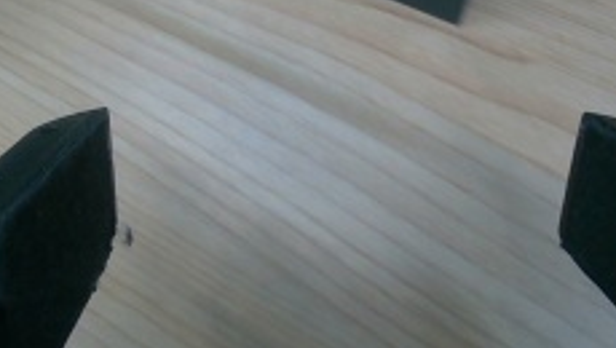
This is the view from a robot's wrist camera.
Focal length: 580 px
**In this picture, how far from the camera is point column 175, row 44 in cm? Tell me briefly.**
The camera sees point column 175, row 44 at a depth of 15.9 cm.

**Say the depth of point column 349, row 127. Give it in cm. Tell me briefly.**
The range from the camera to point column 349, row 127 is 14.7 cm.

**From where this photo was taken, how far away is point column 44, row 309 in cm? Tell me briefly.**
Measured from the camera, point column 44, row 309 is 7.2 cm away.

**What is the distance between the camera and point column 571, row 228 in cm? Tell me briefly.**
The camera sees point column 571, row 228 at a depth of 9.4 cm.

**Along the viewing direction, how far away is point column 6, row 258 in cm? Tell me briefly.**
From the lens, point column 6, row 258 is about 6.3 cm away.

